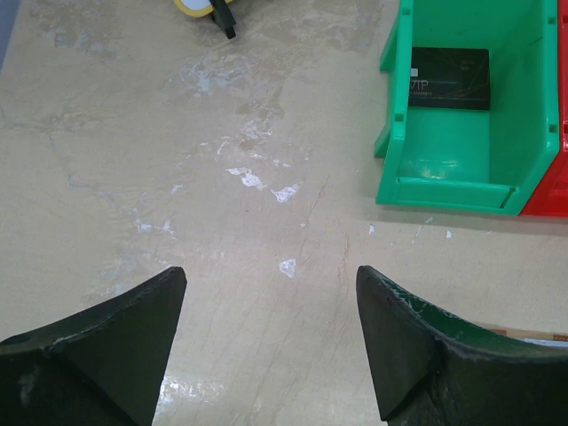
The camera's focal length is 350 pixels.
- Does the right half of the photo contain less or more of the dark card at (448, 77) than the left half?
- more
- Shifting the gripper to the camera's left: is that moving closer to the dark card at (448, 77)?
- no
